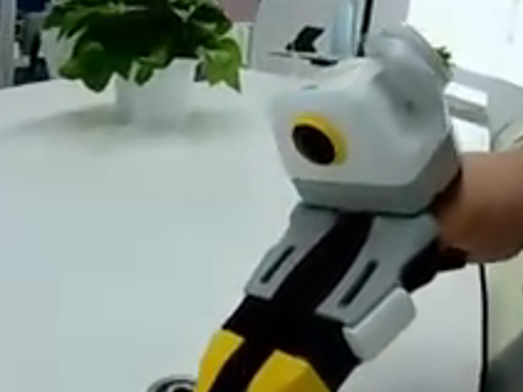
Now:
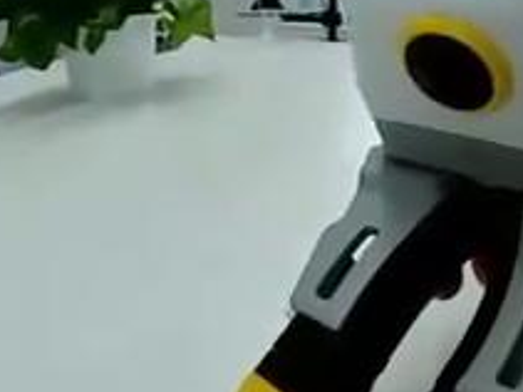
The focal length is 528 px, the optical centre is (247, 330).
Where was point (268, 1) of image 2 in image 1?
[303, 44]
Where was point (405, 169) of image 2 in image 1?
[315, 211]
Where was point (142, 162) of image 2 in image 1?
[170, 185]
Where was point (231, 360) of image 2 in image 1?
[208, 315]
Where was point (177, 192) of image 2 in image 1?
[192, 211]
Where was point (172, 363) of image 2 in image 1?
[173, 312]
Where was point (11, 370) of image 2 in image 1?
[75, 303]
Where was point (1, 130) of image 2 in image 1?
[58, 137]
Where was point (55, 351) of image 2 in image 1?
[103, 296]
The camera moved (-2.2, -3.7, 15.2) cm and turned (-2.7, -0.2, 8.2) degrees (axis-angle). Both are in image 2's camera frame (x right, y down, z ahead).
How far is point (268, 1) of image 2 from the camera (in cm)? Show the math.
Match in image 1: (303, 44)
Lens distortion: too large to triangulate
Depth by eye: about 170.0 cm
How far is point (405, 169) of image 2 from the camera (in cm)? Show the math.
Match in image 1: (315, 211)
Lens distortion: too large to triangulate
Depth by eye: about 15.3 cm
